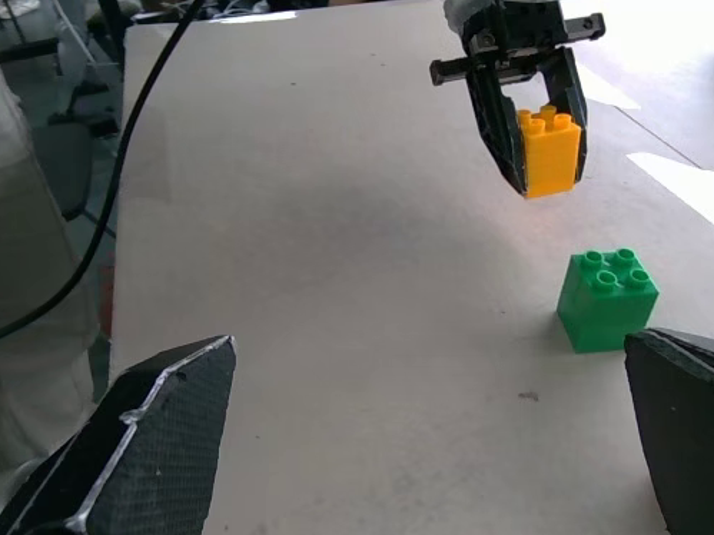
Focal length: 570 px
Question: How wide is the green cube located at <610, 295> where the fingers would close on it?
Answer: Approximately 4.6 centimetres.

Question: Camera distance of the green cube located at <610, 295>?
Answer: Its depth is about 24.5 centimetres.

